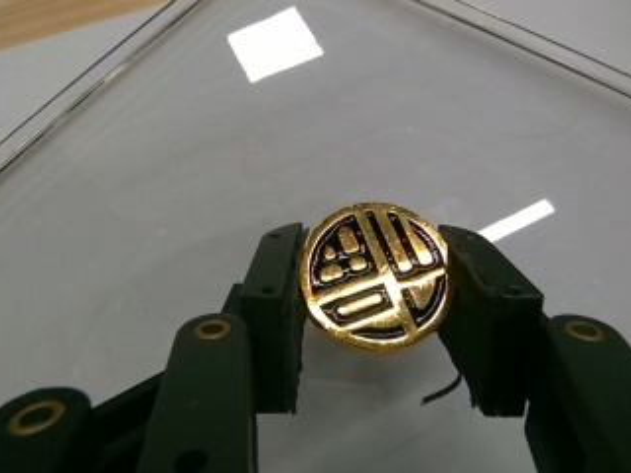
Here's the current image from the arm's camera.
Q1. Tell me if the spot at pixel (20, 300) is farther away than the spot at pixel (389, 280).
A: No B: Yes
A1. B

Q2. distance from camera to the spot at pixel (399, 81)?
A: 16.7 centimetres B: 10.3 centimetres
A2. A

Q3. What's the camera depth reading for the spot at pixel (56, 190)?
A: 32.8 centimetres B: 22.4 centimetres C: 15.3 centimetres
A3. C

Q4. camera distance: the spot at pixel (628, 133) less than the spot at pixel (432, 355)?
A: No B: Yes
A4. A

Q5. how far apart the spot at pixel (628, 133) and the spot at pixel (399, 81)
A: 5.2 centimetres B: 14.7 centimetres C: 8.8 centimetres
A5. C

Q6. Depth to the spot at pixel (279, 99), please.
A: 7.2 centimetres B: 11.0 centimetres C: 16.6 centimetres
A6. C

